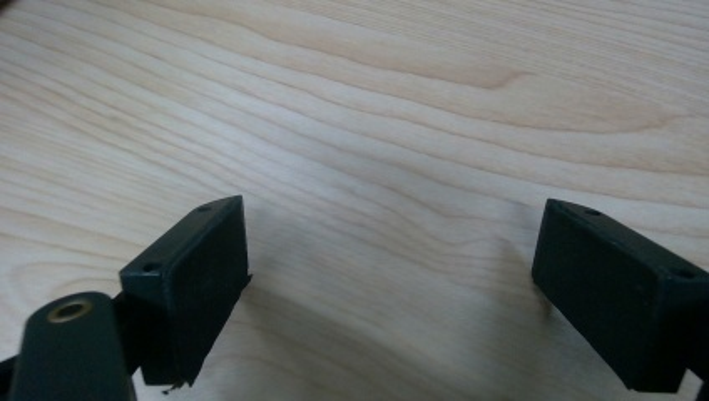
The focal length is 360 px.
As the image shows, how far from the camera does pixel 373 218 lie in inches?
4.34

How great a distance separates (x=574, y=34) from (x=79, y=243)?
190mm

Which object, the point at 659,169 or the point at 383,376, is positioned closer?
the point at 383,376

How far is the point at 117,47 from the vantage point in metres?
0.144

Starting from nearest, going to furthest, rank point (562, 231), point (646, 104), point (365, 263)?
1. point (562, 231)
2. point (365, 263)
3. point (646, 104)

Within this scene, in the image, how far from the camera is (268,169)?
0.118 meters

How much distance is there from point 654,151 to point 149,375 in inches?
6.00

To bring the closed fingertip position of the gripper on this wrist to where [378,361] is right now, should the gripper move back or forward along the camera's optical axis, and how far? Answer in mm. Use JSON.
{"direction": "back", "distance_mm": 19}

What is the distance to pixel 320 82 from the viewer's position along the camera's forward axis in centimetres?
13.4

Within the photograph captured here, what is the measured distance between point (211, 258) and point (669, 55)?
173mm

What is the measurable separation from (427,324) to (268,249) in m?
0.049

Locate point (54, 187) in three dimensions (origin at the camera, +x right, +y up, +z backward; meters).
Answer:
(-0.097, 0.004, -0.117)

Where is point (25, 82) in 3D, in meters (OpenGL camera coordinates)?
(-0.124, 0.045, -0.137)

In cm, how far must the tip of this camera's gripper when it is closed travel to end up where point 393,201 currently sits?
0.9

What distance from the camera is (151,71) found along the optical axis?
13.8 cm

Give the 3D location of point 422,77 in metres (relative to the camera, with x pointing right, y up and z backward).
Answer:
(0.025, 0.046, -0.133)

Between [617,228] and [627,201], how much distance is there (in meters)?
0.050

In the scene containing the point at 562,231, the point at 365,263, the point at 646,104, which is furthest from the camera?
the point at 646,104

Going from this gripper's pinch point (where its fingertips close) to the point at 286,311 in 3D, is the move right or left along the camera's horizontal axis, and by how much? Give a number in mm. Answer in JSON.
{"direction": "left", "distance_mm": 27}

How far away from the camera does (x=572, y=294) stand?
77 millimetres

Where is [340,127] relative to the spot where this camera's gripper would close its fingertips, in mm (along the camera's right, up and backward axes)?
(-13, 33, -12)

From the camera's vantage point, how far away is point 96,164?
0.396 feet

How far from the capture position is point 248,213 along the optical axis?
112 mm

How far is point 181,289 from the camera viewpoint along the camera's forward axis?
2.39 inches

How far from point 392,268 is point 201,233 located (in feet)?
0.179

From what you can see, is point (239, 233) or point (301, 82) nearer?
point (239, 233)

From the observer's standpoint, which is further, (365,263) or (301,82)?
(301,82)
